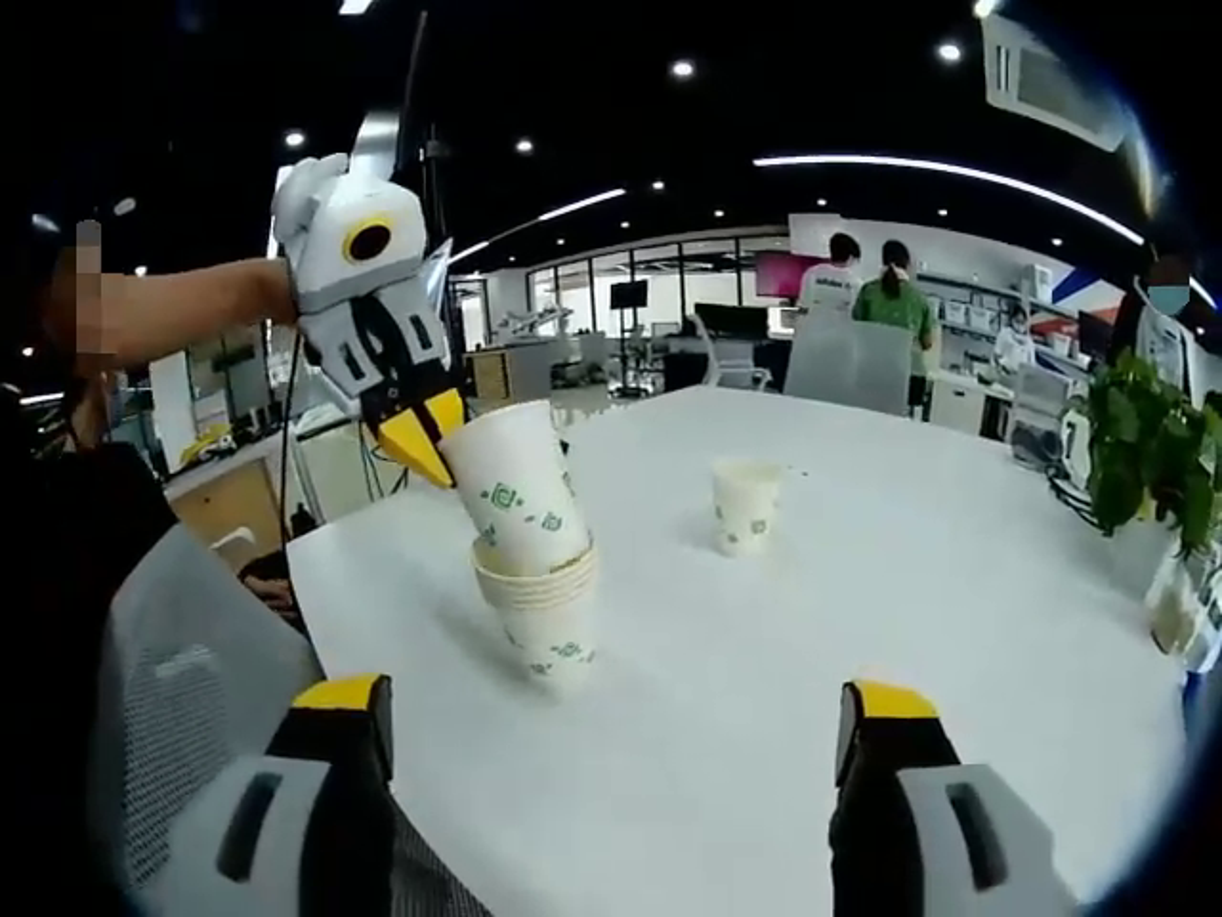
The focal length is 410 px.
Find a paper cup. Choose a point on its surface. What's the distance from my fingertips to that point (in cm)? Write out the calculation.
Where the fingertips would meet: pixel (645, 659), depth ≈ 12.8 cm
Paper cup: pixel (506, 459), depth ≈ 18.9 cm
Forward = object depth − fingertip depth = 18.9 − 12.8 = 6.1 cm
Right of the fingertips ≈ -6.2 cm
Down from the fingertips ≈ -7.2 cm
Straight-line distance = √(forward² + right² + down²) = √(6.1² + (-6.2)² + (-7.2)²) = 11.3 cm
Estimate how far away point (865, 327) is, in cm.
107.5
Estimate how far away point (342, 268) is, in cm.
14.7
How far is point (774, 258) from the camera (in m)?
2.496
